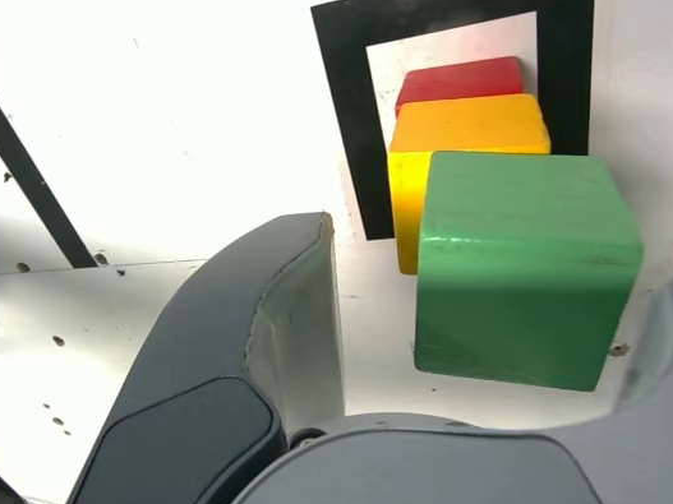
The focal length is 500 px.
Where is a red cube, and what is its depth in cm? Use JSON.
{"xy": [493, 77], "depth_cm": 16.8}
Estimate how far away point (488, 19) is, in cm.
17.8
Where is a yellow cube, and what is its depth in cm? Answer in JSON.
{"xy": [505, 123], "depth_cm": 13.5}
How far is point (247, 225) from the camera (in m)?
0.257
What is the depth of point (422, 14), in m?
0.182
